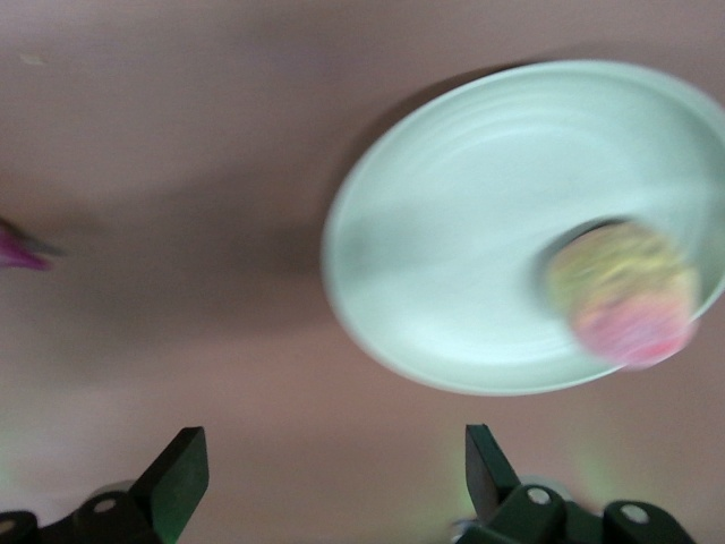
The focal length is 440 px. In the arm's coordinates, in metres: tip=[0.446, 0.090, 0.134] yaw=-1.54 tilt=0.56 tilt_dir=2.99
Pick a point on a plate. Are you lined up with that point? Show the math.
Plate: at (453, 226)
Going straight down, the gripper lands at: (367, 247)
Gap right in the image ≈ 0.049 m
Gap up in the image ≈ 0.013 m
Image right, in the arm's axes = (cos(yaw), sin(yaw)) = (cos(-1.54), sin(-1.54)) = (0.031, -1.000)
Image up, in the arm's axes = (-sin(yaw), cos(yaw)) = (1.000, 0.031)
Move = gap right * image right + gap up * image up = 0.049 * (0.031, -1.000) + 0.013 * (1.000, 0.031) = (0.015, -0.049) m
Goal = tip + move = (0.446, 0.090) + (0.015, -0.049) = (0.461, 0.041) m
Length of the move = sqrt(0.015^2 + (-0.049)^2) = 0.051 m
Lined up (within 0.02 m)? 0.051 >= 0.02, so no
